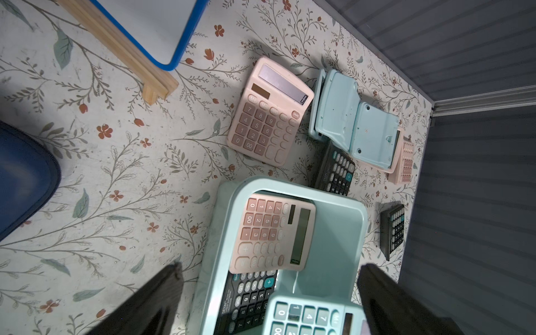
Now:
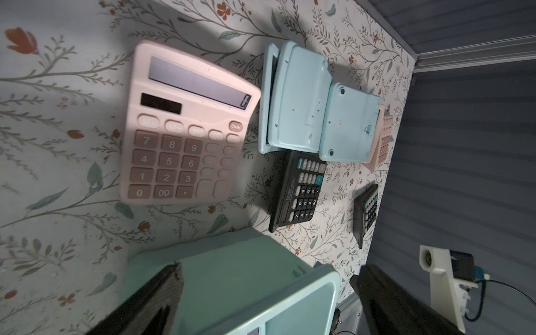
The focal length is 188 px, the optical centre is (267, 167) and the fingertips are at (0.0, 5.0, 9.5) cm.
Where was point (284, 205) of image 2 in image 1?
[321, 185]
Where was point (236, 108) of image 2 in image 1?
[297, 103]
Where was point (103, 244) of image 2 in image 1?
[209, 170]
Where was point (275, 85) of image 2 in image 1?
[322, 94]
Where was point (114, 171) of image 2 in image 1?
[226, 127]
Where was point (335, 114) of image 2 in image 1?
[362, 123]
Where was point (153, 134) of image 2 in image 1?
[253, 106]
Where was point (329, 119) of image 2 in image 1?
[358, 126]
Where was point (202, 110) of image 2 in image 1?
[279, 99]
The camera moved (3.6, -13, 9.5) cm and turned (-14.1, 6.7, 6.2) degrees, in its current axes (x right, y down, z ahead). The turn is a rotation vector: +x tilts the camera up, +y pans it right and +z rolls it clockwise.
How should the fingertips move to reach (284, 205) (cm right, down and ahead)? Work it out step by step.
In image 1: (321, 185)
Lens distortion: small
With the camera's turn undone = (321, 185) rotated by (14.1, -6.7, -6.2) degrees = (297, 134)
Disparity in y = 134 - 205 = -71 px
Pixels from centre = 134 - 167 = -33 px
Depth = (focal length · move down - pixels from centre · move ahead) / disparity = (188 · (-13) - (-33) · 9.5) / (-71) = (-2444 - (-313.5)) / (-71) = -2130.5 / (-71) = 30.0 cm
Right of the camera ≈ 2.8 cm
Down from the camera ≈ 5.7 cm
From the fingertips = (right, down, depth) - fingertips = (2.8, 5.7, 30.0) - (0.0, 5.0, 9.5) = (2.8, 0.7, 20.5) cm
Between the fingers? no
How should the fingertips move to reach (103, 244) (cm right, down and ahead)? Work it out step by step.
In image 1: (209, 170)
Lens distortion: small
With the camera's turn undone = (209, 170) rotated by (14.1, -6.7, -6.2) degrees = (180, 130)
Disparity in y = 130 - 244 = -114 px
Pixels from centre = 130 - 167 = -37 px
Depth = (focal length · move down - pixels from centre · move ahead) / disparity = (188 · (-13) - (-37) · 9.5) / (-114) = (-2444 - (-351.5)) / (-114) = -2092.5 / (-114) = 18.4 cm
Right of the camera ≈ -16.1 cm
Down from the camera ≈ 7.1 cm
From the fingertips = (right, down, depth) - fingertips = (-16.1, 7.1, 18.4) - (0.0, 5.0, 9.5) = (-16.1, 2.1, 8.9) cm
Between the fingers? no
